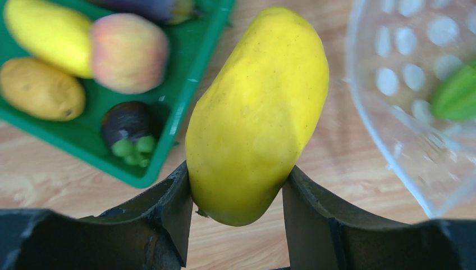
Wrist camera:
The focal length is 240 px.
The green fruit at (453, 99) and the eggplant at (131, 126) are 33.6 centimeters apart.
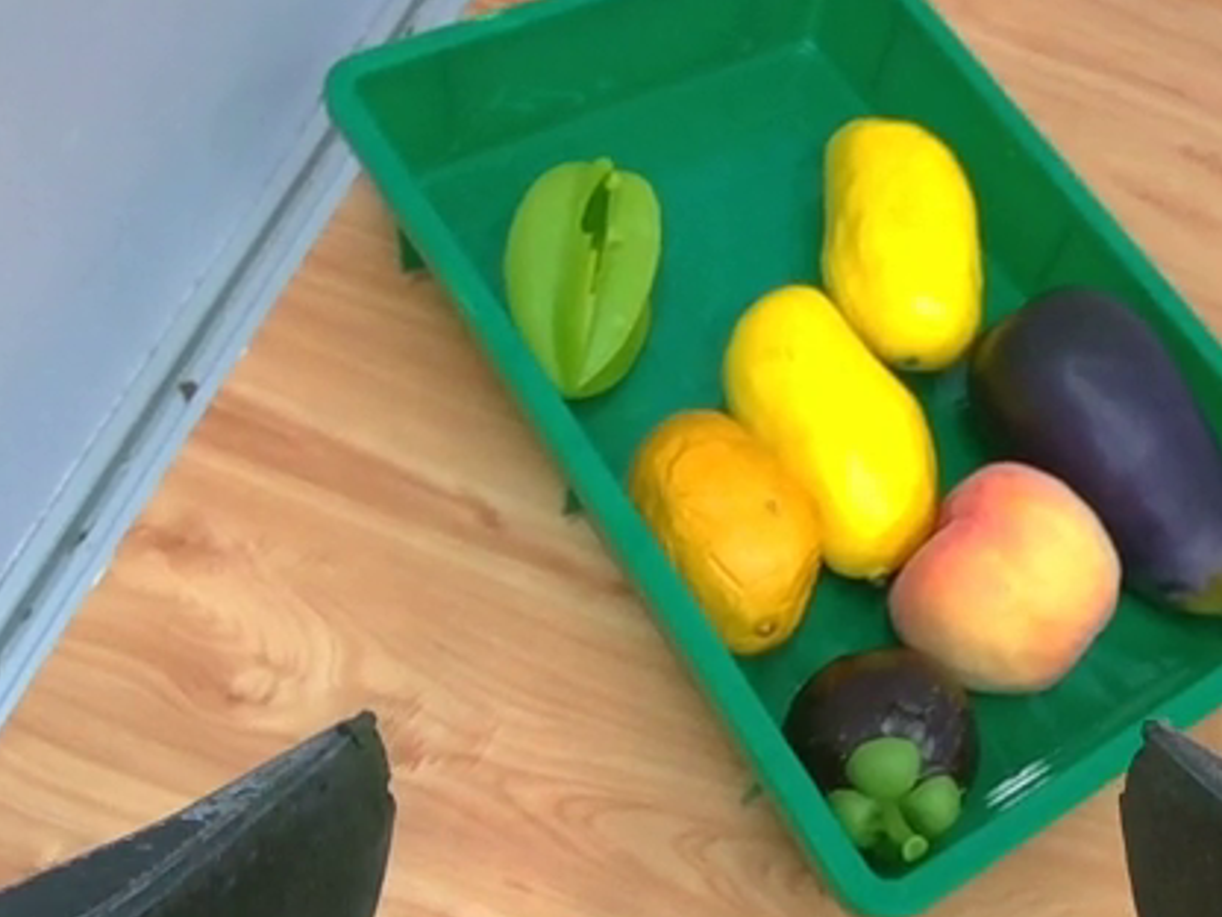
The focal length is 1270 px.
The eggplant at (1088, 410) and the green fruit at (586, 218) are 19.8 centimeters apart.
